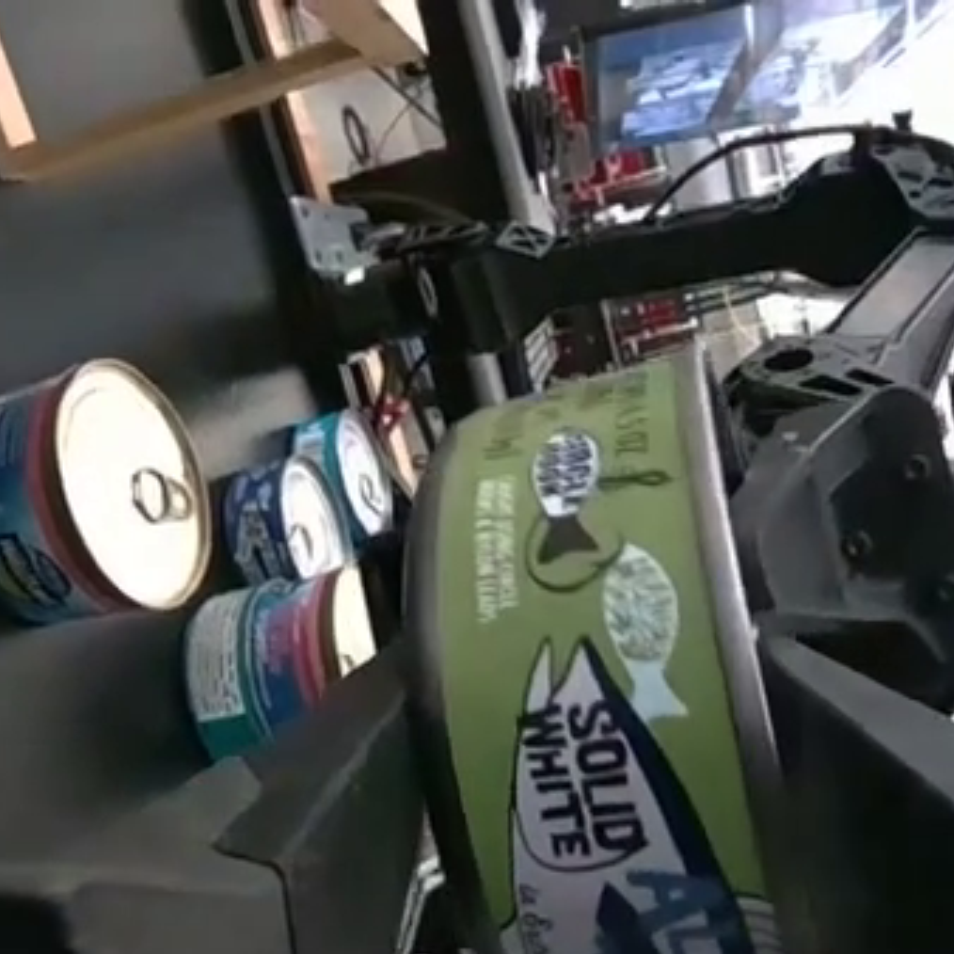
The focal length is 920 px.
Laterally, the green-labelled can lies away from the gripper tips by 0.2 centimeters left.
